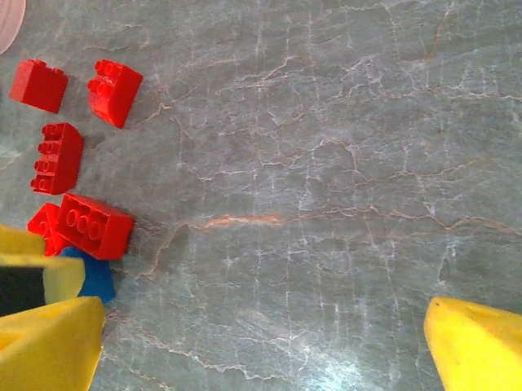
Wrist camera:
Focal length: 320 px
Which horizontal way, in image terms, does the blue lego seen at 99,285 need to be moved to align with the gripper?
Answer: right
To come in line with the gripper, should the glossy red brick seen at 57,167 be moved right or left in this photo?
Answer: right
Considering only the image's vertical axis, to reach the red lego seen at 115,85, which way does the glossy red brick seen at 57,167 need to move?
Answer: up
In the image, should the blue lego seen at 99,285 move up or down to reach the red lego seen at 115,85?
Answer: up
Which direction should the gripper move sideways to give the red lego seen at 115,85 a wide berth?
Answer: right
